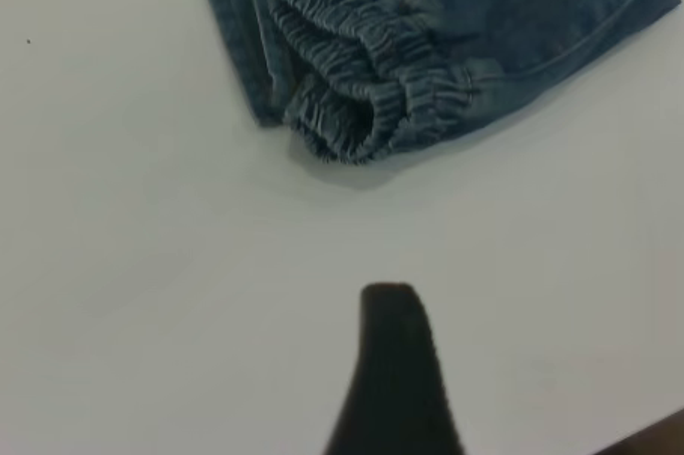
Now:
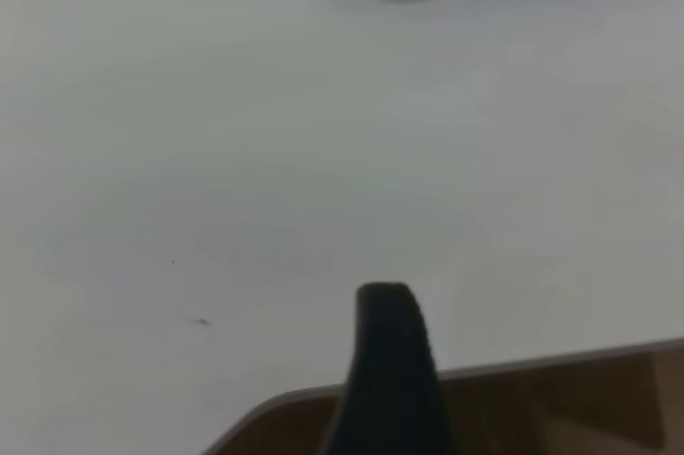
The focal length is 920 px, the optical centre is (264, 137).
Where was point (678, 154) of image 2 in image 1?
[632, 268]
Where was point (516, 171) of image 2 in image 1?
[512, 326]
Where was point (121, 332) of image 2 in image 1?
out of view
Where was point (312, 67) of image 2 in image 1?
[324, 284]
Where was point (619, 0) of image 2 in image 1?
[546, 141]
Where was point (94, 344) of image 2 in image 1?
out of view
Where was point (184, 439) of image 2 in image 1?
out of view
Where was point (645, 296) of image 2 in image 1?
[642, 404]
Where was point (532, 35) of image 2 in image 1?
[487, 196]
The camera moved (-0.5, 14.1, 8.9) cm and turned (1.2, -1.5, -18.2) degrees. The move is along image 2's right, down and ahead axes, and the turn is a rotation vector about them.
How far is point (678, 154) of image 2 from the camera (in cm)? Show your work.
In image 1: (632, 268)
Lens distortion: small
Corrected for the turn = (632, 268) rotated by (-1.2, 1.5, 18.2) degrees = (598, 403)
Disparity in y = 403 - 154 = 249 px
Pixels from centre = 403 - 137 = 266 px
Depth = (focal length * move down - pixels from centre * move ahead) / disparity = (920 * 14.1 - 266 * 8.9) / 249 = (12972 - 2367.4) / 249 = 10604.6 / 249 = 42.6 cm
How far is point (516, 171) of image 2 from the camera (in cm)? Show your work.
In image 1: (512, 326)
Lens distortion: small
Corrected for the turn = (512, 326) rotated by (-1.2, 1.5, 18.2) degrees = (463, 420)
Disparity in y = 420 - 171 = 249 px
Pixels from centre = 420 - 137 = 283 px
Depth = (focal length * move down - pixels from centre * move ahead) / disparity = (920 * 14.1 - 283 * 8.9) / 249 = (12972 - 2518.7) / 249 = 10453.3 / 249 = 42.0 cm
